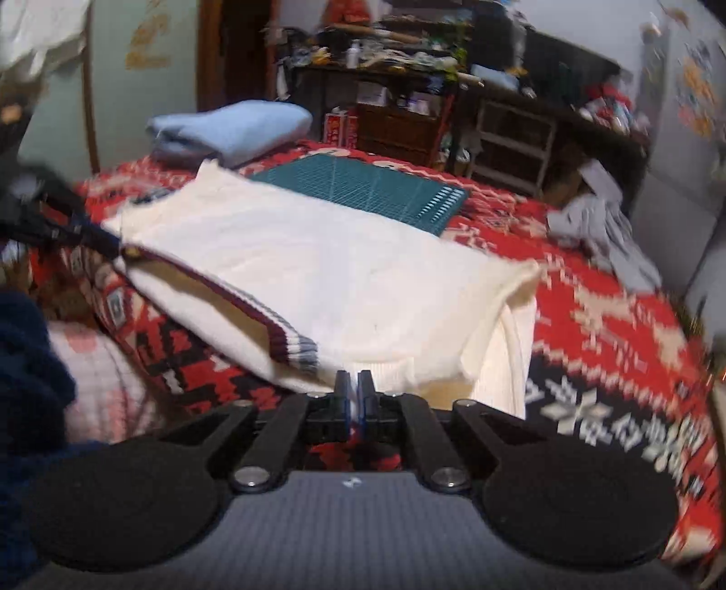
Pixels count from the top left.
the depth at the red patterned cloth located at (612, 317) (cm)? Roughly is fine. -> 26 cm
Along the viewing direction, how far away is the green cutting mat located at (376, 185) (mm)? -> 472 mm
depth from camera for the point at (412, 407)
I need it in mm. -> 87 mm
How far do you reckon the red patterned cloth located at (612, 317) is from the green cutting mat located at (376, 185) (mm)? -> 357 mm
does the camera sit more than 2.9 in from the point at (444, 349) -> yes
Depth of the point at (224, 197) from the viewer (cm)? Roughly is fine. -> 35 cm
